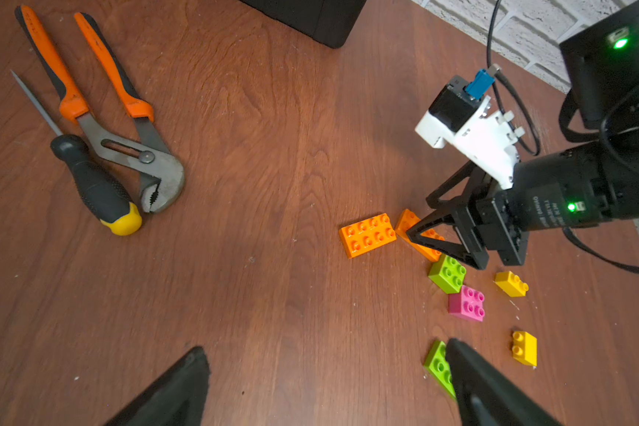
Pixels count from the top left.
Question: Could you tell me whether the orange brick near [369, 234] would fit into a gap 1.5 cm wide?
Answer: No

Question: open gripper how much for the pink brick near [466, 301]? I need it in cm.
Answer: About 4.1 cm

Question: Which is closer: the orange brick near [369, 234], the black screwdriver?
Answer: The black screwdriver

